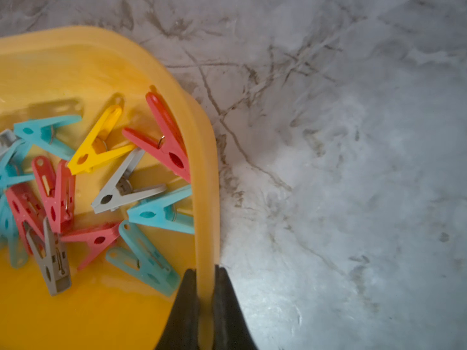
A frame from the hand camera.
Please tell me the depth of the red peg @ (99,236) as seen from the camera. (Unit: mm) 148 mm
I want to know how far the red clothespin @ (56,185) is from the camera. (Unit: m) 0.149 m
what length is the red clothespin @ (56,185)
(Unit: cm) 5.1 cm
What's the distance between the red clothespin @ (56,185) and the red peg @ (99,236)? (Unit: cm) 4.4 cm
